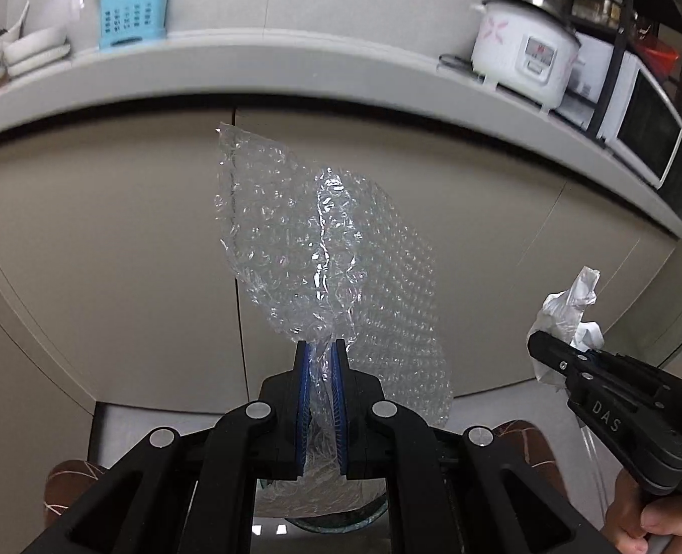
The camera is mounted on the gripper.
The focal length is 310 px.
Camera distance of the rice cooker at (522, 59) (inches)? Roughly is fine.
16 in
Who's farther from the camera here, the surface at (450, 278) or the surface at (236, 80)?
the surface at (450, 278)
In the actual world, the surface at (450, 278) is how far from the rice cooker at (522, 59) (inches)? Roughly is fine.
18 in
Between the surface at (506, 201) and the surface at (430, 149), which is further from where the shot was taken?
the surface at (506, 201)
Is the surface at (267, 328) or is the surface at (458, 30) the farther one from the camera?
the surface at (458, 30)
What distance is there between the surface at (267, 328) and the surface at (458, 30) (inches)? Roughly is fine.
33 in
If you measured straight from the surface at (506, 201) to the surface at (271, 370) with a ruler, what would you get (inches)? Roughly is fine.
19 in
Checking: how far is the surface at (271, 370) from my camera right now (inches)? Roughly is fine.
21 in
